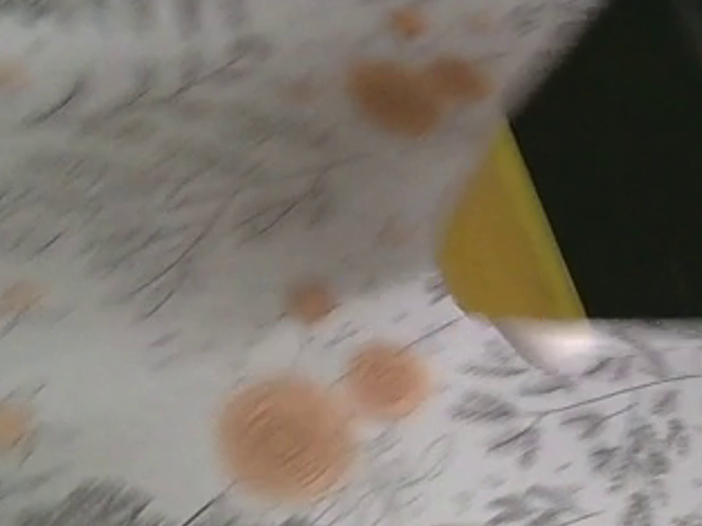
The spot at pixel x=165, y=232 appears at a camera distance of 30.6cm.
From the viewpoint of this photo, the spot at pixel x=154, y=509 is 24.8cm away.
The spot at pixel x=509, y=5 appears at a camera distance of 46.3cm.
